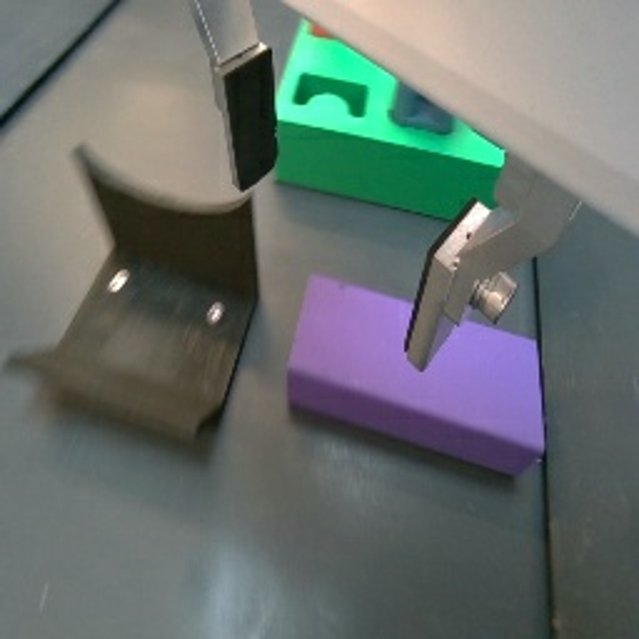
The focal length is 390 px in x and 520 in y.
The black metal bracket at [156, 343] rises 6.2 cm from the tabletop.
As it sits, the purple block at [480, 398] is 3.5 cm tall.
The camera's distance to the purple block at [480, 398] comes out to 22.8 cm.
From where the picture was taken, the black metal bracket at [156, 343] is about 26.7 cm away.
